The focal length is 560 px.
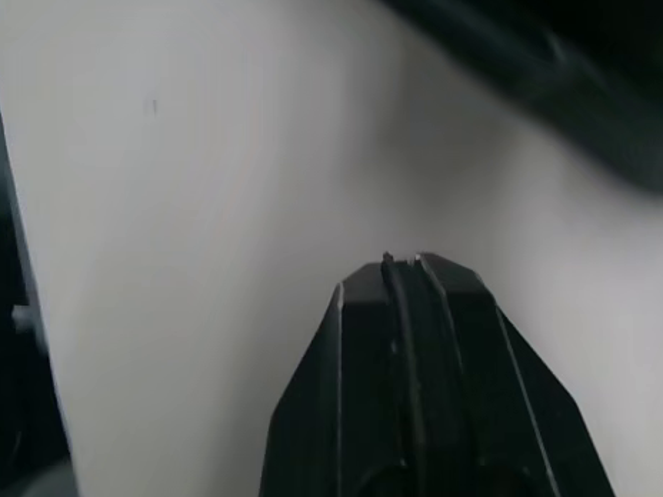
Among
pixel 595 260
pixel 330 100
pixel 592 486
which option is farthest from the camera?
pixel 330 100

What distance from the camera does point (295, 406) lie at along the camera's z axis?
65 mm

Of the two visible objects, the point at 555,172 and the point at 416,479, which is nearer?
the point at 416,479

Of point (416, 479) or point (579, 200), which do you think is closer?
point (416, 479)

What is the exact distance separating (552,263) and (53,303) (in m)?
0.097

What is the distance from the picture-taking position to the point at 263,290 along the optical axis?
0.107 m

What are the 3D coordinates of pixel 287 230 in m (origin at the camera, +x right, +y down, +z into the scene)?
(-0.009, -0.004, 0.111)

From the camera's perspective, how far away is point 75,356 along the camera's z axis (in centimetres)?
11.1

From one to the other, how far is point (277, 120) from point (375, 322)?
63 mm

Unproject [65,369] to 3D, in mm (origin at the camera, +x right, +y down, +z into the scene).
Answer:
(-50, 22, 110)

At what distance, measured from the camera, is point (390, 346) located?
2.63 inches

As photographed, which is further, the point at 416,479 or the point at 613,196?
the point at 613,196

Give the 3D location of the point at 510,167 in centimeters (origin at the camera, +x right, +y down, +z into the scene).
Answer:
(3.2, -1.5, 10.1)

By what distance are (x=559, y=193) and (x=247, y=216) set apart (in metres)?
0.059

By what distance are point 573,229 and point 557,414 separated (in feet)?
0.142

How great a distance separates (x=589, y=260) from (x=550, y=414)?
0.041m

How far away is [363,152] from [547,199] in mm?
37

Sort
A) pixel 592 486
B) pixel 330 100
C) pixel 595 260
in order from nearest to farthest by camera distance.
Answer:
pixel 592 486
pixel 595 260
pixel 330 100

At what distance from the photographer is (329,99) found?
11.7 centimetres

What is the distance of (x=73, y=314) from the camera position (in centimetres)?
11.5

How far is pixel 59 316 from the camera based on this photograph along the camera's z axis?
11.6 centimetres

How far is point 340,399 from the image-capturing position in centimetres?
6.2

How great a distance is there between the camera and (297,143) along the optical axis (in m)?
0.116
